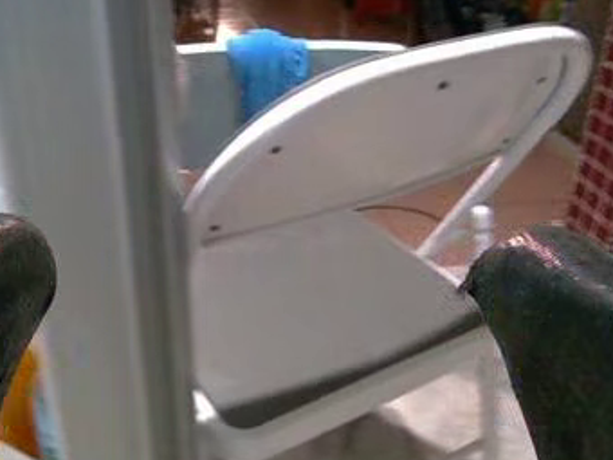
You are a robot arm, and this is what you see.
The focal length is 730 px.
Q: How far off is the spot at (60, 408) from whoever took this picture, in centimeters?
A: 54.0 centimeters
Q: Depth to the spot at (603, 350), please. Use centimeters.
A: 7.9 centimeters
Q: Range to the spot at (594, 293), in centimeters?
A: 8.3 centimeters
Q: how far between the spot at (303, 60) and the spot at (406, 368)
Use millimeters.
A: 431 millimeters
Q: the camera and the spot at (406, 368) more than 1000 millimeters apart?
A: no
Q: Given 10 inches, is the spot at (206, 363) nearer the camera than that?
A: no
